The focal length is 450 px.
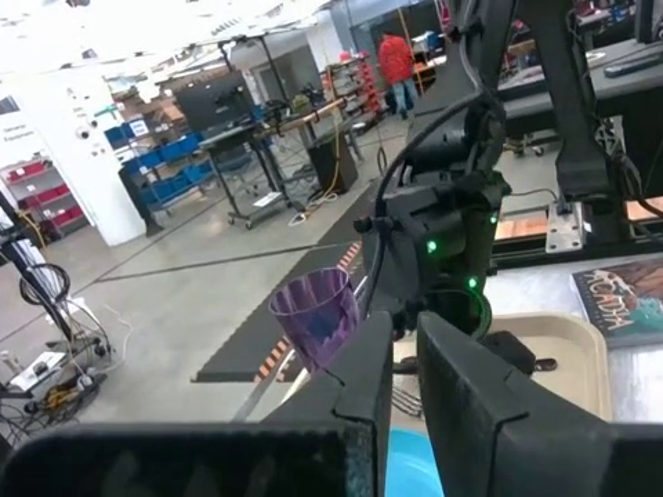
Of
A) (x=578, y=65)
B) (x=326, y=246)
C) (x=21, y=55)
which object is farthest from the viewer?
(x=21, y=55)

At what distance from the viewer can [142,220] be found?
18.335 ft

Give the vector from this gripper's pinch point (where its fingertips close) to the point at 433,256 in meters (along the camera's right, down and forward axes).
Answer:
(0.064, -0.014, 0.245)

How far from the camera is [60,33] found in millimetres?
4997

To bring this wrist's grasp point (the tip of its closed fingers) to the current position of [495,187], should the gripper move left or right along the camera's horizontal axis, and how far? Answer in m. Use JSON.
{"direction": "right", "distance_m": 0.126}

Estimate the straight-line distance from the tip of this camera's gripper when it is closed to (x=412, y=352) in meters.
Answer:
0.485

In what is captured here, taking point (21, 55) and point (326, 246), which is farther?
point (21, 55)

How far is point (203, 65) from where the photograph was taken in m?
5.299

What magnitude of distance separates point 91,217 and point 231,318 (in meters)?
3.326

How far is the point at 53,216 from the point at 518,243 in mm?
6098

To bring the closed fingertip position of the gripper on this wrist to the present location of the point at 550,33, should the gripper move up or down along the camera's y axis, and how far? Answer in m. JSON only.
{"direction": "up", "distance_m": 0.259}

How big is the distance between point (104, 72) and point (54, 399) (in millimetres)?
4128

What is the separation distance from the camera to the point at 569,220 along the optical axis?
2.284ft

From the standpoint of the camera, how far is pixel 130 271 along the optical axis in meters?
4.807

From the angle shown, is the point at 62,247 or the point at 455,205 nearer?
the point at 455,205

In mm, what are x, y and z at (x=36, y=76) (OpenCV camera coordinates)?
(-3106, -1819, 4933)

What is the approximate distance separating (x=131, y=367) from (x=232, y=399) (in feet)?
3.390

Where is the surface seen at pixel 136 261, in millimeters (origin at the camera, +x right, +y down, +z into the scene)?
(-2157, 146, 5116)

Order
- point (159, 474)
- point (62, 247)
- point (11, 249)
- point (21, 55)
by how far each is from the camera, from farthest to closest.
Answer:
point (62, 247), point (21, 55), point (11, 249), point (159, 474)

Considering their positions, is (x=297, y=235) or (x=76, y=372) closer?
(x=76, y=372)

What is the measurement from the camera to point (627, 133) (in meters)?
0.874

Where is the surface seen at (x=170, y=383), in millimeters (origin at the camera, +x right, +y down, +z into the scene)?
(-872, 736, 2493)

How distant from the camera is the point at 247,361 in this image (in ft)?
7.897

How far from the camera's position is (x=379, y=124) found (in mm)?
5595

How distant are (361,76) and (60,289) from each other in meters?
3.891

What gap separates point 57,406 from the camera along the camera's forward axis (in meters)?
2.634

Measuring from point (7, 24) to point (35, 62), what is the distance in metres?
0.382
